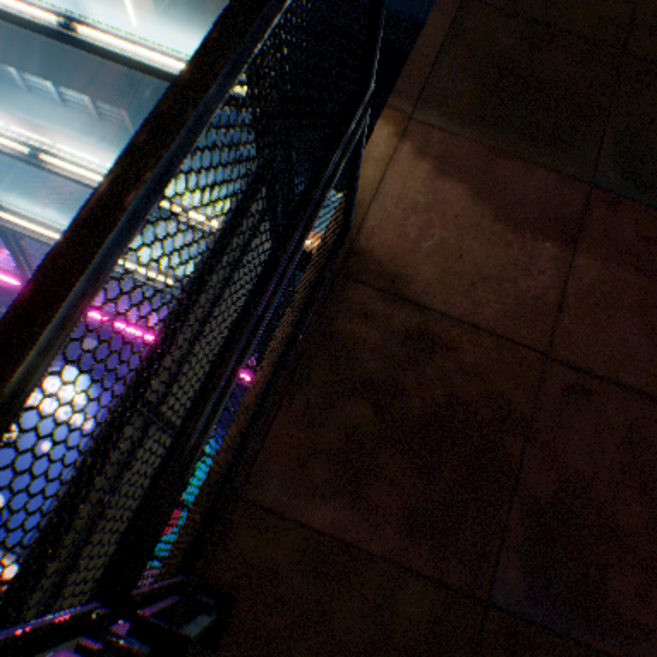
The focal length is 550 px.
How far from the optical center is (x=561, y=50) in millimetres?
4520

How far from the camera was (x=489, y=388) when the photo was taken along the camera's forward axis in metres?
3.46

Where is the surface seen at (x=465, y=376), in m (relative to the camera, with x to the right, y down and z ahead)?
(0.89, 0.30, 3.48)

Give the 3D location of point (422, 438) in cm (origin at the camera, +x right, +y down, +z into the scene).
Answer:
(58, 66, 334)

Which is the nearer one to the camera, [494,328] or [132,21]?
[494,328]

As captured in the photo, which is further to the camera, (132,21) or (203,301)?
(132,21)

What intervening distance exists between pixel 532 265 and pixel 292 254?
2.16m

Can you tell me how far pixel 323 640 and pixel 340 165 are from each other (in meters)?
2.42

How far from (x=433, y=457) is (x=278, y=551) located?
1.02 meters

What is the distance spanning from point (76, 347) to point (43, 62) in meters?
11.2

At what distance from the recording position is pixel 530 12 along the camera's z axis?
4.66 meters

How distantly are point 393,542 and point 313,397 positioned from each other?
95 centimetres

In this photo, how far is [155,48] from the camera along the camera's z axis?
6.13m

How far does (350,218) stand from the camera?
138 inches

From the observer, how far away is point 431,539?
315cm

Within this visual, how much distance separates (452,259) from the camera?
3.77m

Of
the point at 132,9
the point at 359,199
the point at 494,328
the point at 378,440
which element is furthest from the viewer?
the point at 132,9

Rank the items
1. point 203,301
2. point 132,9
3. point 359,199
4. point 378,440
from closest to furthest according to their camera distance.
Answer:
point 378,440 < point 359,199 < point 203,301 < point 132,9

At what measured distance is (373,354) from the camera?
3.51 meters

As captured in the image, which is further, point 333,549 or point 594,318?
point 594,318

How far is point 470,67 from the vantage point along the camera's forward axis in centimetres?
440

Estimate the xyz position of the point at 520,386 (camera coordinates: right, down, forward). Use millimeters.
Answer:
(1239, 366, 3471)

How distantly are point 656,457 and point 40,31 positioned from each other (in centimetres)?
740
